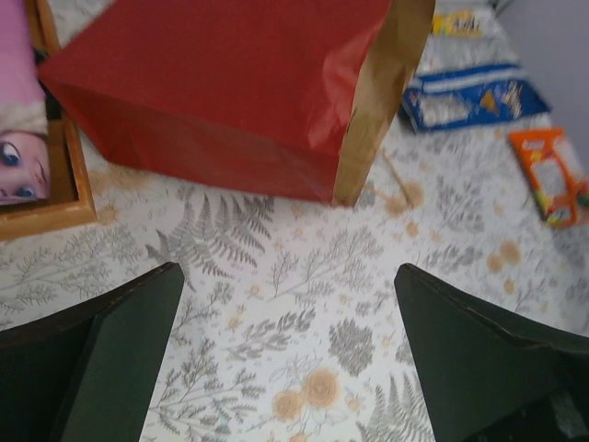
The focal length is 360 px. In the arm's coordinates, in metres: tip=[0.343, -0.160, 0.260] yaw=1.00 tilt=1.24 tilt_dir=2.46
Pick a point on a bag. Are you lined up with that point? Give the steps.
Bag: at (256, 96)
Where the gripper would land if it went straight down: (211, 321)
Error right in the picture ≈ -0.007 m (measured parallel to the ground, though from here the point appears right of the landing spot)
Error up in the picture ≈ 0.125 m
Picture right, in the arm's axes = (cos(yaw), sin(yaw)) = (cos(1.00), sin(1.00)) = (0.540, 0.841)
Picture up, in the arm's axes = (-sin(yaw), cos(yaw)) = (-0.841, 0.540)
Move = error right * picture right + error up * picture up = -0.007 * (0.540, 0.841) + 0.125 * (-0.841, 0.540) = (-0.109, 0.062) m
Target = tip + move = (0.343, -0.160) + (-0.109, 0.062) = (0.234, -0.098) m
Length of the move = sqrt((-0.109)^2 + 0.062^2) = 0.125 m
Lined up (within 0.02 m)? 0.125 >= 0.02, so no
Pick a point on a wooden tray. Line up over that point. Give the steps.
Wooden tray: at (68, 207)
Where the gripper would land if it went straight down: (211, 321)
Error right in the picture ≈ -0.139 m
Error up in the picture ≈ 0.088 m
Picture right, in the arm's axes = (cos(yaw), sin(yaw)) = (cos(1.00), sin(1.00)) = (0.540, 0.841)
Picture up, in the arm's axes = (-sin(yaw), cos(yaw)) = (-0.841, 0.540)
Move = error right * picture right + error up * picture up = -0.139 * (0.540, 0.841) + 0.088 * (-0.841, 0.540) = (-0.149, -0.069) m
Target = tip + move = (0.343, -0.160) + (-0.149, -0.069) = (0.194, -0.229) m
Length of the move = sqrt((-0.149)^2 + (-0.069)^2) = 0.164 m
Lined up already (within 0.02 m)? 0.164 >= 0.02, so no
